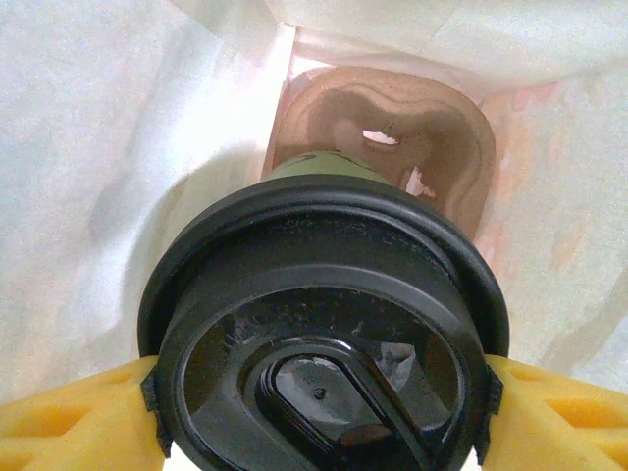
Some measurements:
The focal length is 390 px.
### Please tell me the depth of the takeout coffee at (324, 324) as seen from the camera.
I'd estimate 7.9 cm.

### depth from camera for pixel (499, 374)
Approximately 7.8 cm.

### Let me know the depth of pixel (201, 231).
8.4 cm, roughly.

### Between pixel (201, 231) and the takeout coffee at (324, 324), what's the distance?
Best guess: 3.3 cm.

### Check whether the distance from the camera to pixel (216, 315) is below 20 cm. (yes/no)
yes

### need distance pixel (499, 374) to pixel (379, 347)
That's roughly 2.5 cm.

